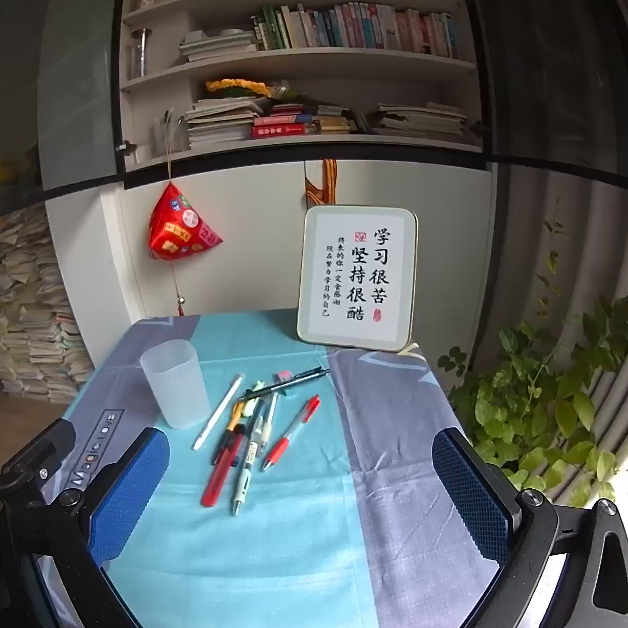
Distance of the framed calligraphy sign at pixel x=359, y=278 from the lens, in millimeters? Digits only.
507
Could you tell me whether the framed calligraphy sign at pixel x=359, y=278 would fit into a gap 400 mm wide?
yep
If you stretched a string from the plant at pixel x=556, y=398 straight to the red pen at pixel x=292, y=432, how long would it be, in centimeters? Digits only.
53.0
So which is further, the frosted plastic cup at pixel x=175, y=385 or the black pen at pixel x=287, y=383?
black pen
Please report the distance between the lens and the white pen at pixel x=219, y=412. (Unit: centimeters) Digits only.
40.3
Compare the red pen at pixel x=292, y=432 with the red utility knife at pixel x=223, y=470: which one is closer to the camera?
red utility knife
